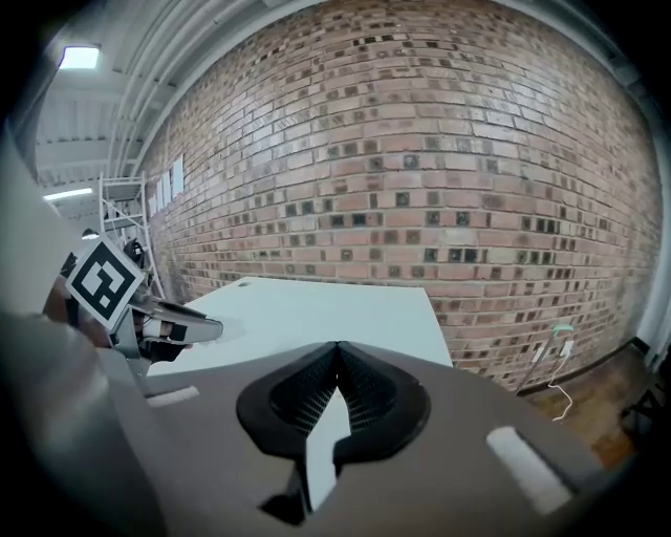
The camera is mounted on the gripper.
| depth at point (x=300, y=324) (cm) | 35.7 |
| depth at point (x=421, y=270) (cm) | 49.4 |
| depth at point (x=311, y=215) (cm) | 56.3 |
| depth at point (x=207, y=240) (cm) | 80.7 |
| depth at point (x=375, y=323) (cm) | 34.2 |
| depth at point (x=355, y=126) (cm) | 42.9 |
